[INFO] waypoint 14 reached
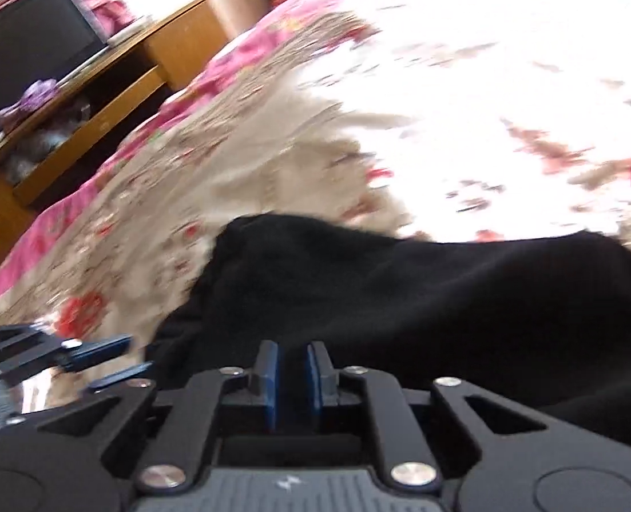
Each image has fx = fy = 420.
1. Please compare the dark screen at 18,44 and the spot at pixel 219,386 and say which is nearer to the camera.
spot at pixel 219,386
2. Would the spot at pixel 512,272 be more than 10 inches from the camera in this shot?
no
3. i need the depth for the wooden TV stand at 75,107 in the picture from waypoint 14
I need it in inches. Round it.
47
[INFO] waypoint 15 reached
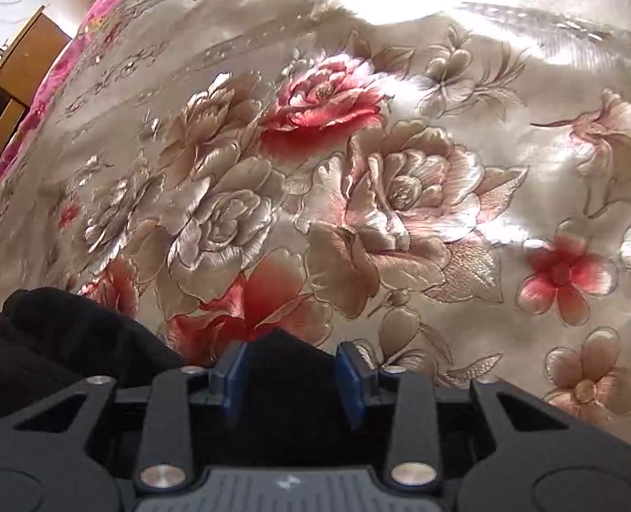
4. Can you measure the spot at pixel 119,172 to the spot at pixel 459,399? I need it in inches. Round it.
15
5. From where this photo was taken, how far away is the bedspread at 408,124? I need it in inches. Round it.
9
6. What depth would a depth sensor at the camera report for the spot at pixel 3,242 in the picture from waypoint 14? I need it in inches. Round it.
39
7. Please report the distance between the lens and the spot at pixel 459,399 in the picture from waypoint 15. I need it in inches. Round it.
3
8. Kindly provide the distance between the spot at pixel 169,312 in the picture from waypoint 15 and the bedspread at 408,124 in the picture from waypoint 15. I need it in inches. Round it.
7
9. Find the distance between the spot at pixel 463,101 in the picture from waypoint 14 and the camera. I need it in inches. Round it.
17
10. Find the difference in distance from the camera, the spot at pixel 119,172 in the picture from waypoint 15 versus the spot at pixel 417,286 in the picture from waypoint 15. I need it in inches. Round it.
8
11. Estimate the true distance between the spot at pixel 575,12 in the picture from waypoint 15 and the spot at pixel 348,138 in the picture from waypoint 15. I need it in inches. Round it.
7
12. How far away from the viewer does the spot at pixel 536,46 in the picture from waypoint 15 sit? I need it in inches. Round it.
8
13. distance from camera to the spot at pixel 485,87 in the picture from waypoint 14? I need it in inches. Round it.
17
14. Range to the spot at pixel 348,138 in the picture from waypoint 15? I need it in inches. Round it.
9
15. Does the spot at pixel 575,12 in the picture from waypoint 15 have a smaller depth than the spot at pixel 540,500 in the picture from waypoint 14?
no
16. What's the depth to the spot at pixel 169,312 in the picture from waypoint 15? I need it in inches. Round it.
10
